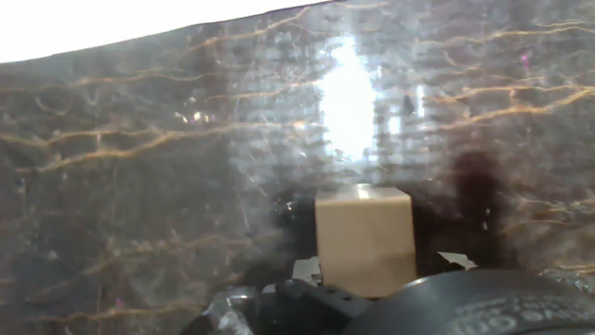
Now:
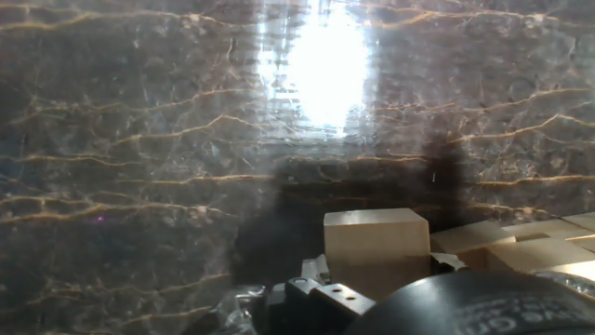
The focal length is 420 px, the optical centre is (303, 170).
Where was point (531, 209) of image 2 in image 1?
out of view
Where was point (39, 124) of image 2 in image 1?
[119, 274]
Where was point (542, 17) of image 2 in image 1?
out of view
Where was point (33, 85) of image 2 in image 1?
[110, 226]
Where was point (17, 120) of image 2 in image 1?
[91, 271]
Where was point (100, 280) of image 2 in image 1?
out of view
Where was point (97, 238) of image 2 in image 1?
out of view
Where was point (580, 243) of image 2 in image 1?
out of view
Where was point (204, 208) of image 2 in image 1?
out of view
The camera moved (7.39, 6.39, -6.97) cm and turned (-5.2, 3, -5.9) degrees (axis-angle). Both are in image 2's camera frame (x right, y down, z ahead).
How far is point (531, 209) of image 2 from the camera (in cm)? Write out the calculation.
Match in image 1: out of view, so can't triangulate
Estimated depth ~ 33.4 cm
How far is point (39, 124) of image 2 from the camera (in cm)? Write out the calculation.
Match in image 1: (119, 274)
Lens distortion: small
With the camera's turn undone = (119, 274) rotated by (5.2, -3, 5.9) degrees = (87, 216)
Disparity in y = 216 - 124 = 92 px
Pixels from centre = 216 - 170 = 46 px
Depth = (focal length * move down - pixels from centre * move ahead) / disparity = (420 * 6.39 - 46 * (-6.97)) / 92 = (2683.8 - (-320.62)) / 92 = 3004.42 / 92 = 32.7 cm
